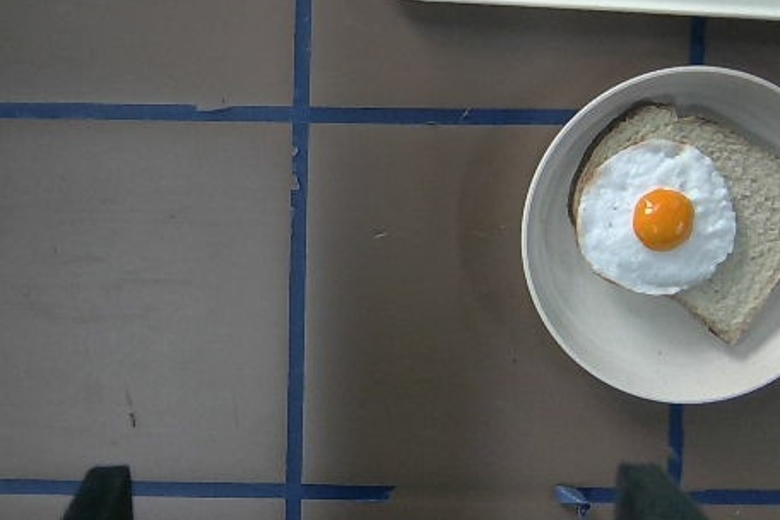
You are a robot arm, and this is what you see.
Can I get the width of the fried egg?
roughly 3.6 in

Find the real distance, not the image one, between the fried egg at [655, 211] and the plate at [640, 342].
roughly 3.5 in

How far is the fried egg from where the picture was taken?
roughly 17.9 in

